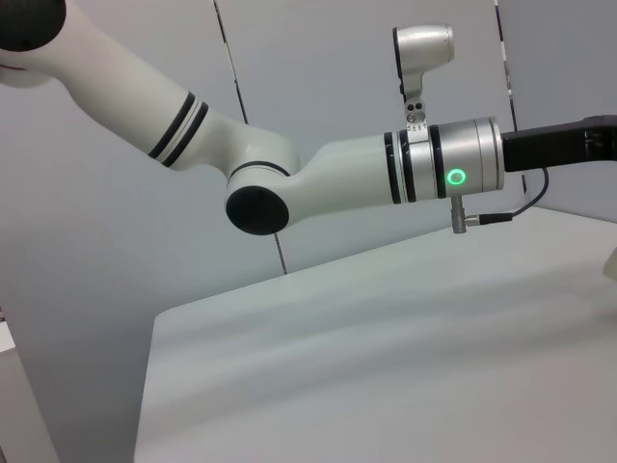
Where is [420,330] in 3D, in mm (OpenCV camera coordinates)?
(104, 96, 574)

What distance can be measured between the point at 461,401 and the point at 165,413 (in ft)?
0.855

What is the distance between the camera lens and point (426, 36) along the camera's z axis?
17.27 inches

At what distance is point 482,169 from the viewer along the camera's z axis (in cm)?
45.5

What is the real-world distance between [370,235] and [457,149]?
1.528ft

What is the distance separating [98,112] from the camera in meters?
0.469

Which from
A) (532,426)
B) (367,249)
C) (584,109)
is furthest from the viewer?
(367,249)

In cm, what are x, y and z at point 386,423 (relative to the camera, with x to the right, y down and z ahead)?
(5.2, 13.9, 42.8)

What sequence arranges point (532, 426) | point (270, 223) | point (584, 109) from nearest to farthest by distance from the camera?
1. point (532, 426)
2. point (270, 223)
3. point (584, 109)

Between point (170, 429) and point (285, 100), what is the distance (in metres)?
0.506

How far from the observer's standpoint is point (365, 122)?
2.880ft

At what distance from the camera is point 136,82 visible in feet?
1.535

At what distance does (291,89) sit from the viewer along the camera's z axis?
0.844 metres

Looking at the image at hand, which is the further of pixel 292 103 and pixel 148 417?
pixel 292 103

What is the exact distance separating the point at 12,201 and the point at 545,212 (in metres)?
0.760

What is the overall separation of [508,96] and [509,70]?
0.039 meters

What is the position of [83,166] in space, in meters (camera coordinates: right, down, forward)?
(-0.318, -0.091, 0.807)

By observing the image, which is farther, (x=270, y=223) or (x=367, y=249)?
(x=367, y=249)

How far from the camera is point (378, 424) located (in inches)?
16.94

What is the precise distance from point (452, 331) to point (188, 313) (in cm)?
39.2

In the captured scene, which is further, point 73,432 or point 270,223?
point 73,432

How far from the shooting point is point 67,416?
0.869 meters

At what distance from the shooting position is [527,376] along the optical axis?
448mm
